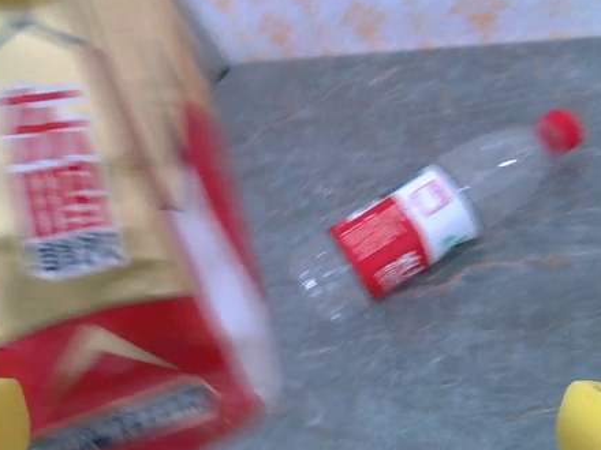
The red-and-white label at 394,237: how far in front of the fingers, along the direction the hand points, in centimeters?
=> The red-and-white label at 394,237: 24.5 centimeters.
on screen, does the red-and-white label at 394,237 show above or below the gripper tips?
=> In the image, the red-and-white label at 394,237 is above the gripper tips.
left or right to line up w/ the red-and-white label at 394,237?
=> From what I can see, right.
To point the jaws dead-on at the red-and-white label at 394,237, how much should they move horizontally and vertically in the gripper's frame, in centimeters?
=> It's 6.8 centimeters to the right and 10.4 centimeters down.
